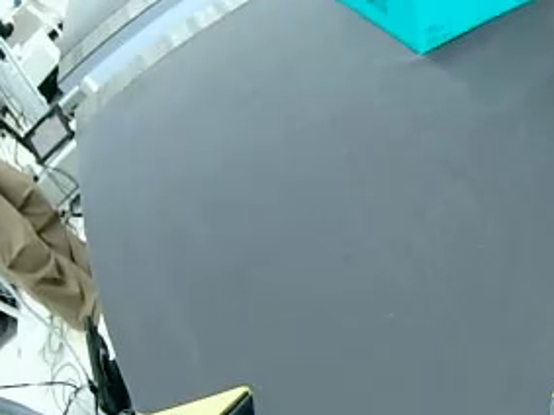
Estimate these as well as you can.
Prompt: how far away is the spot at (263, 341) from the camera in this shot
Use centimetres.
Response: 48.0 centimetres

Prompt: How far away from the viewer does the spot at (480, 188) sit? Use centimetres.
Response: 45.8 centimetres

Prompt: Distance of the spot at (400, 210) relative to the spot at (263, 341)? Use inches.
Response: 9.2 inches

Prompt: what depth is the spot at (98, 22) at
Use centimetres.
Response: 136.3 centimetres

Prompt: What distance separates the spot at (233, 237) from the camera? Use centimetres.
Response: 57.3 centimetres

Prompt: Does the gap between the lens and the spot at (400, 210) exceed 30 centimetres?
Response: Yes

